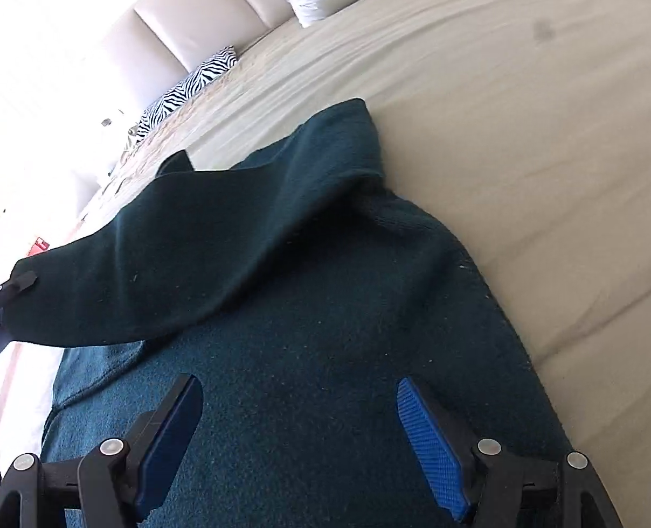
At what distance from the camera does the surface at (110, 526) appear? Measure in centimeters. ~3.9 cm
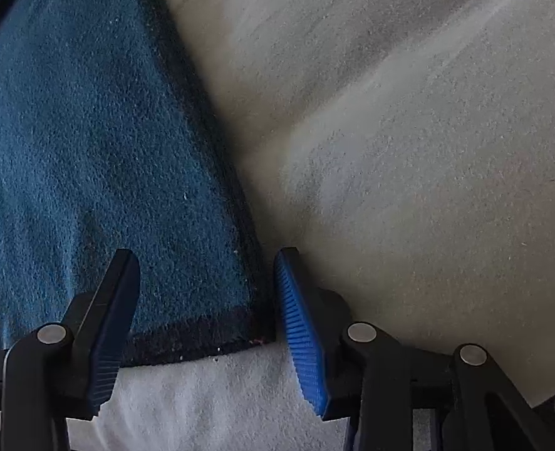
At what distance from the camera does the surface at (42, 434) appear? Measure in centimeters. ~4.8 cm
